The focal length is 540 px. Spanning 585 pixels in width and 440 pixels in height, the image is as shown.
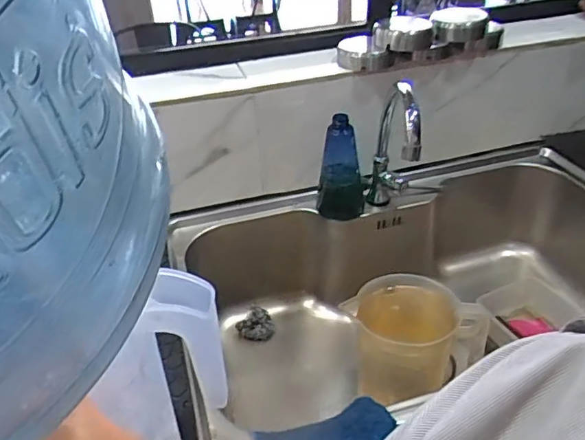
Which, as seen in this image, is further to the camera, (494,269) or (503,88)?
(494,269)

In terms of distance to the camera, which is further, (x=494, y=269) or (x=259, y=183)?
(x=494, y=269)

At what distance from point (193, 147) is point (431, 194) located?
0.45 metres

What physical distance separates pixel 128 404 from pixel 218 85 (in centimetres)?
60.9

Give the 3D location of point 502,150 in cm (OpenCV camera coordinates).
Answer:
(44.2, -14.7, 113.5)

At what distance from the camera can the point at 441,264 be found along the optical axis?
114.0 centimetres

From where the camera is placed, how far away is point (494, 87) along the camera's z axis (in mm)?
1029

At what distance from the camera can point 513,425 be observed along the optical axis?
254 mm

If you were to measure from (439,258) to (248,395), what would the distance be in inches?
19.36

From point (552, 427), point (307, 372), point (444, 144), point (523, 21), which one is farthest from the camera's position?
point (523, 21)

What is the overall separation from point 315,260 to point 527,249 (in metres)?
0.49

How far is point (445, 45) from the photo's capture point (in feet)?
3.20

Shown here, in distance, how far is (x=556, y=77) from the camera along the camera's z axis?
1.08 metres

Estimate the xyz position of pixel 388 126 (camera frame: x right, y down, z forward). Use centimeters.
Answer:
(15.6, -15.3, 87.7)

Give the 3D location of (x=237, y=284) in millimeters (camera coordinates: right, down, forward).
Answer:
(-102, 121, 1007)

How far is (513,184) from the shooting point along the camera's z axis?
1131 mm

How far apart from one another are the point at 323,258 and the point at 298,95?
315 millimetres

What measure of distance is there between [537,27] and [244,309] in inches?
37.63

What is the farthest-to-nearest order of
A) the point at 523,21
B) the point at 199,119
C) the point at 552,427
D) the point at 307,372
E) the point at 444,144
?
1. the point at 523,21
2. the point at 444,144
3. the point at 307,372
4. the point at 199,119
5. the point at 552,427

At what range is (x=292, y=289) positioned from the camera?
1.05m

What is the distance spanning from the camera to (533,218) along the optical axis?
1.16 m

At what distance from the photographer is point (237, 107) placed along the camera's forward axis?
87.3cm

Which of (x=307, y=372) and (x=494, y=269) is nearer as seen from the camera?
(x=307, y=372)
